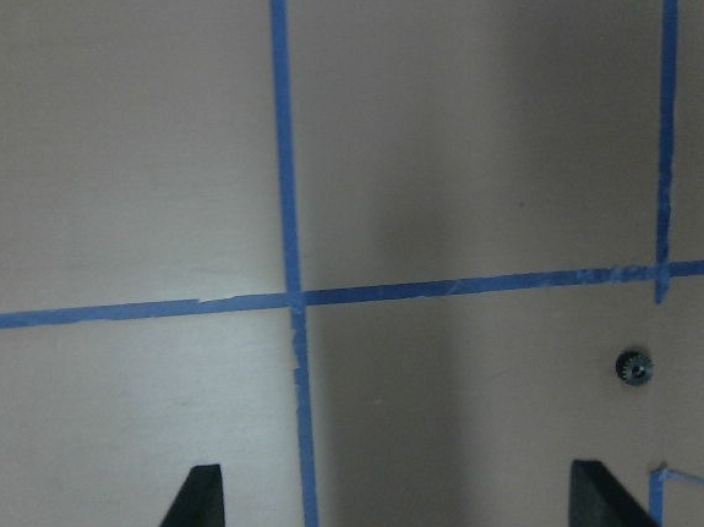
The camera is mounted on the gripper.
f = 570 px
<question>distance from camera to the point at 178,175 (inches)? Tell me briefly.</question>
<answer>Around 14.3 inches.</answer>
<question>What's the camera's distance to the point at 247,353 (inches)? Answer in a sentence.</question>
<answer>The camera is 14.9 inches from the point at 247,353.</answer>
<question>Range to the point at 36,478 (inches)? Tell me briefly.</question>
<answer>15.2 inches.</answer>
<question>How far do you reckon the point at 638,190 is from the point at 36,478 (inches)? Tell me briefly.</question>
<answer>Around 17.6 inches.</answer>
